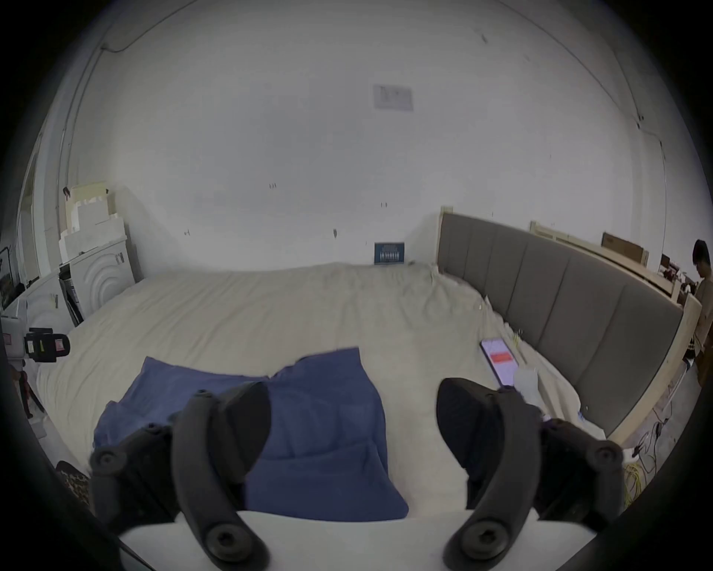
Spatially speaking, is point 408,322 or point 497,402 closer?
point 497,402

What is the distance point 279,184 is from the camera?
1.009 metres

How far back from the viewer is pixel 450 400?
9.0 cm

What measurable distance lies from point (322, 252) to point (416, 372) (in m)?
0.896

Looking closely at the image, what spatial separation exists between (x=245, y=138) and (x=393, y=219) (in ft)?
3.180

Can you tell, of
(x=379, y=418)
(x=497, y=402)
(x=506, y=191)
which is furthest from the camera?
(x=506, y=191)

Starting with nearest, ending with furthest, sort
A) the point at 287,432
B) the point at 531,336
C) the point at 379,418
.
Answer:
the point at 287,432
the point at 379,418
the point at 531,336

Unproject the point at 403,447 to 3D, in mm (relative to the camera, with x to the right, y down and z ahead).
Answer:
(79, 274, 286)

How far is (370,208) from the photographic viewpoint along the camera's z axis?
1103 mm

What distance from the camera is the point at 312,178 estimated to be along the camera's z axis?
1.017 m

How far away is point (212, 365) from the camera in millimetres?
432

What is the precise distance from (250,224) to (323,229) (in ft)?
1.397

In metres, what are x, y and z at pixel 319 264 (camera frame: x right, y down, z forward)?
(-0.217, -0.125, 1.202)

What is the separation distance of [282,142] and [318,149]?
204 mm

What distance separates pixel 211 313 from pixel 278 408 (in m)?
0.515

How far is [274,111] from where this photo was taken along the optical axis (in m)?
0.833

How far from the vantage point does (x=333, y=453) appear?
0.882 feet

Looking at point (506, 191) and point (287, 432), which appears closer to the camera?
point (287, 432)

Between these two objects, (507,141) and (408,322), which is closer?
(408,322)

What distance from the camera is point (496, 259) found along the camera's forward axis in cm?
60.9

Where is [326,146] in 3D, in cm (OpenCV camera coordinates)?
(-15.7, -73.5, 94.9)

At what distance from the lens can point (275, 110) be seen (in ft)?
2.725

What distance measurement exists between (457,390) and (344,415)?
323 millimetres
